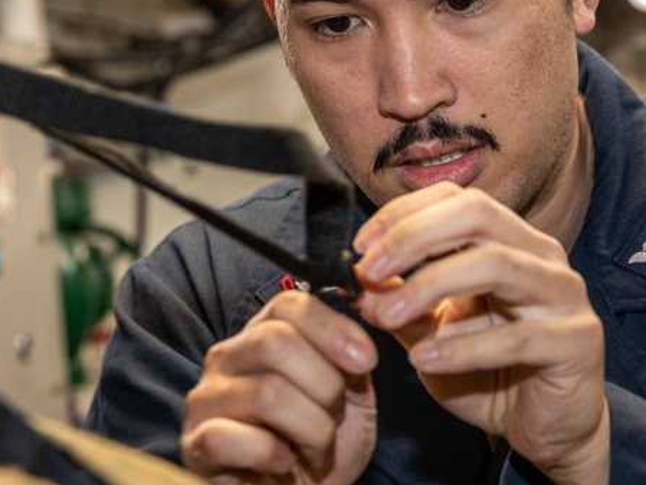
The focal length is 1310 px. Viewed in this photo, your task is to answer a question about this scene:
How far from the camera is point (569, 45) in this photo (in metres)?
1.60

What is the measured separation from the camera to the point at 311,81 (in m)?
1.57

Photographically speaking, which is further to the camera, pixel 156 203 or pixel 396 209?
pixel 156 203

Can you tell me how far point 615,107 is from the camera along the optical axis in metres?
1.72

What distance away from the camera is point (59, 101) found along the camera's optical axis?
2.59 ft

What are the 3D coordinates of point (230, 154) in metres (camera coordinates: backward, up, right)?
(-0.82, 0.05, -0.06)

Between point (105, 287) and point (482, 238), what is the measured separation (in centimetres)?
400

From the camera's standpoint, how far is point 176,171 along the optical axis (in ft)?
20.0

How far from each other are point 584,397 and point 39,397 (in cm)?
313

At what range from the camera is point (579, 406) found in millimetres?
1129

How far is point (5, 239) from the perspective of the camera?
3916mm

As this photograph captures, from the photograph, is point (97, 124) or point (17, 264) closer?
point (97, 124)

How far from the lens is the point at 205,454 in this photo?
1135 millimetres

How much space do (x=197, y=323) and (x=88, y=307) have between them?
321cm

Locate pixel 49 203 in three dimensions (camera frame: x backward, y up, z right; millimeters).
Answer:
(-4259, 127, -883)

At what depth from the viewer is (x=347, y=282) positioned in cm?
96

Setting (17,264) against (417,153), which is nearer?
(417,153)

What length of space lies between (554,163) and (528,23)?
174 millimetres

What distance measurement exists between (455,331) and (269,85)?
16.4ft

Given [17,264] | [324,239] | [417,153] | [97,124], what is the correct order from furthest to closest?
1. [17,264]
2. [417,153]
3. [324,239]
4. [97,124]

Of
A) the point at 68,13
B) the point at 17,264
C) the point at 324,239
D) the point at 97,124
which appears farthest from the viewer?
the point at 68,13

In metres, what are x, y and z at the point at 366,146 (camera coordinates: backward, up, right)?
(-1.54, 0.11, 0.05)

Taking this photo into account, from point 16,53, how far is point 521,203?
2441mm
